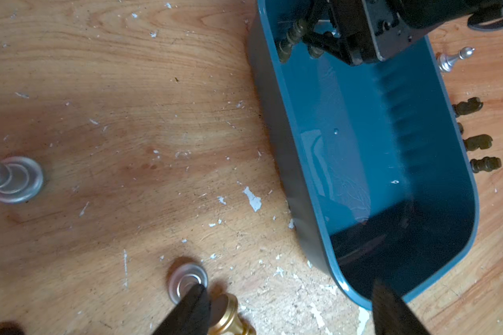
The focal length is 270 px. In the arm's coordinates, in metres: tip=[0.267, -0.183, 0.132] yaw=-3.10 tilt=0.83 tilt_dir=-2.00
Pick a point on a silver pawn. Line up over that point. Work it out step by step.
Silver pawn: pixel (11, 177)
Going straight down, the gripper lands at: (217, 254)
Gap right in the picture ~ -0.116 m
Gap up in the picture ~ 0.045 m
Picture right, in the arm's axes = (cos(yaw), sin(yaw)) = (cos(-3.10), sin(-3.10)) = (-0.999, -0.042)
Picture up, in the arm's axes = (-sin(yaw), cos(yaw)) = (0.042, -0.999)
Move = gap right * picture right + gap up * picture up = -0.116 * (-0.999, -0.042) + 0.045 * (0.042, -0.999) = (0.118, -0.040) m
Goal = tip + move = (0.267, -0.183) + (0.118, -0.040) = (0.385, -0.223) m
Distance to move = sqrt(0.118**2 + (-0.040)**2) = 0.125 m
Lined up before the move (within 0.02 m)? 0.125 >= 0.02, so no
